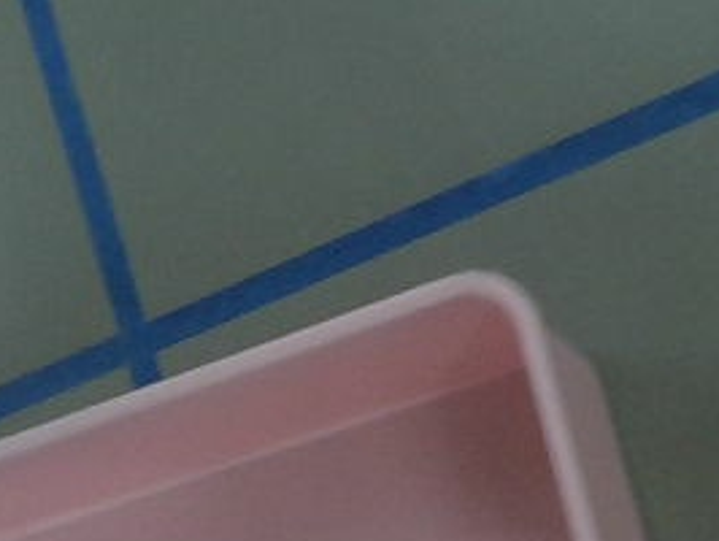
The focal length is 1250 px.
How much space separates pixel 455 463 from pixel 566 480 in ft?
0.37

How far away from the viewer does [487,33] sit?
361 millimetres

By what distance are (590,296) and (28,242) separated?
185 mm

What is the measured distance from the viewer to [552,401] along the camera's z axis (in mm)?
239

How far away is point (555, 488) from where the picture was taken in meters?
0.34

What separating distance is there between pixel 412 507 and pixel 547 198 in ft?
0.31

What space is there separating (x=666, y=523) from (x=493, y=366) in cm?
6.3

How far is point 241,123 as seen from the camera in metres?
0.39

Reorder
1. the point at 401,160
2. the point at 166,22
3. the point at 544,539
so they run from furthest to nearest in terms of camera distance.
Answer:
the point at 166,22 → the point at 401,160 → the point at 544,539

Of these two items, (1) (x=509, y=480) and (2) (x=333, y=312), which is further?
(2) (x=333, y=312)

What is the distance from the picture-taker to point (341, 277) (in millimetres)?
371

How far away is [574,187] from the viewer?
0.35 meters

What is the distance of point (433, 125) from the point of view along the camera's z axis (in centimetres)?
36.5

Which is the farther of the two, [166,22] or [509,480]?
[166,22]

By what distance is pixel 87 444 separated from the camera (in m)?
0.30

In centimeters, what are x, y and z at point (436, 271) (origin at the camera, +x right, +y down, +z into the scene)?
(2.2, 0.0, 36.1)

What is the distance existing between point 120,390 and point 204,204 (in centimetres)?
6.4

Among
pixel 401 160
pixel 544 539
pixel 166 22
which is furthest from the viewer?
pixel 166 22

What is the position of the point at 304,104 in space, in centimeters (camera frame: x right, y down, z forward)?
(-1.6, -5.0, 38.1)

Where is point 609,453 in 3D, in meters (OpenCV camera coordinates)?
(0.063, 0.046, 0.309)

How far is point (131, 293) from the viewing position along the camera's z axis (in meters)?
0.40

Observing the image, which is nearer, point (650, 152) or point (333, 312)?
point (650, 152)
